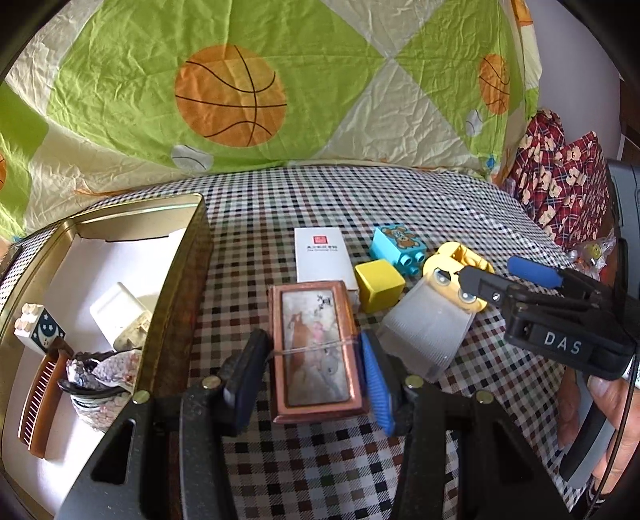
Distance from the checkered bed cover at [400, 200] to point [194, 401] in centimeters? Digits only. 34.1
how about point [203, 237], is it farther than 14 cm from the camera
Return a boolean. True
Looking at this photo, what's the depth of the checkered bed cover at [400, 200] in centimeters? Digits only. 32.5
Any idea how far point [394, 297] is from point [203, 237] in centimeters? Digits only. 15.8
Let me know the depth of point [286, 137]. Use centimeters. Digits only. 32.0
Measure the straight-line distance from point [286, 137] to point [210, 415]. Use centimeters. Digits only. 35.7
